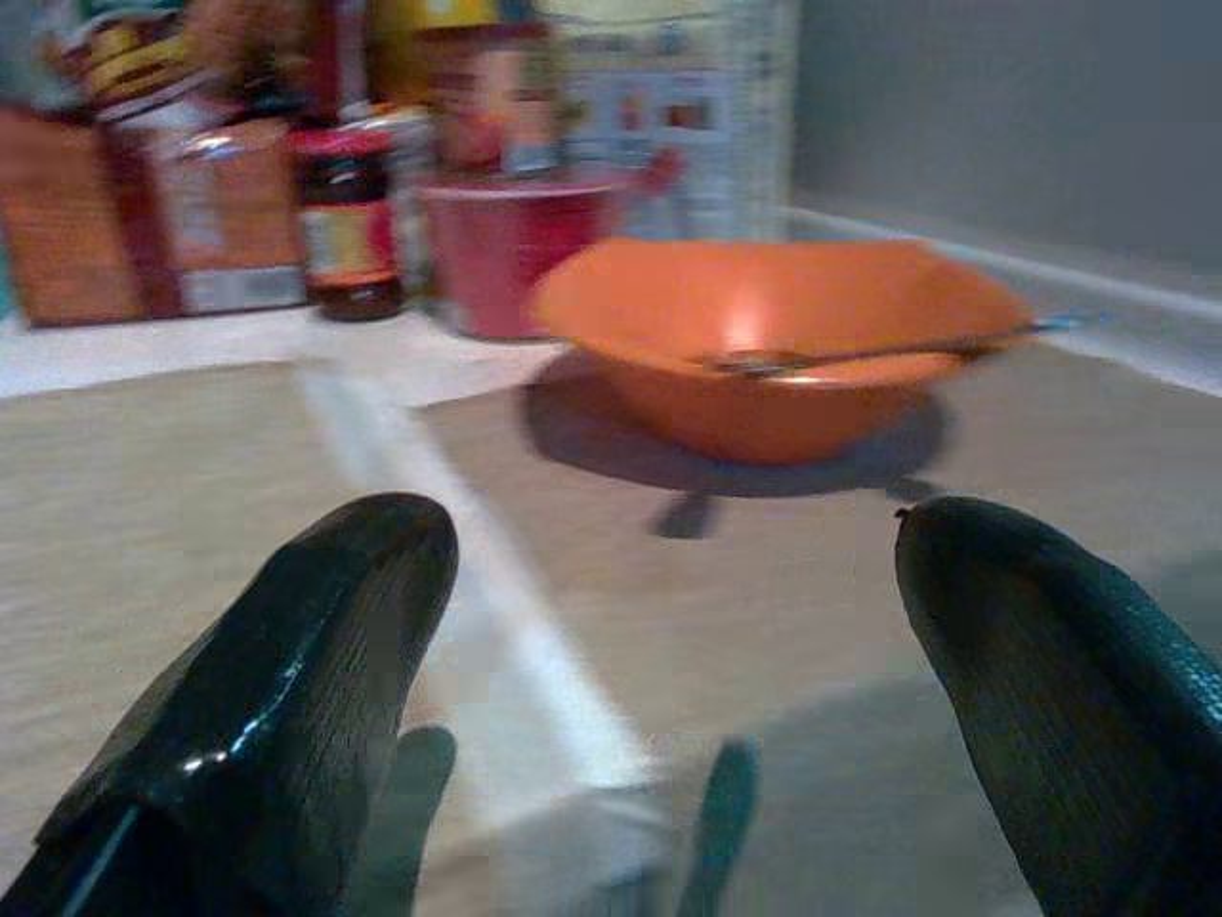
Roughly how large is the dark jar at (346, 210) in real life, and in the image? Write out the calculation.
Real size ≈ 11.2 cm
Edge pixels: (341, 130), (353, 320)
Apparent size = √((353 − 341)² + (320 − 130)²) = 190 px
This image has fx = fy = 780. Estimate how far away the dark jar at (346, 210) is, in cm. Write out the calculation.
Depth = focal length × real size ÷ apparent size = 780 × 11.2 ÷ 190 = 46.0 cm
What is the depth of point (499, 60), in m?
0.422
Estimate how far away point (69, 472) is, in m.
0.301
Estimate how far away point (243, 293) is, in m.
0.502
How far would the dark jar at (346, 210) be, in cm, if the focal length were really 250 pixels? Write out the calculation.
Depth = focal length × real size ÷ apparent size = 250 × 11.2 ÷ 190 = 14.7 cm
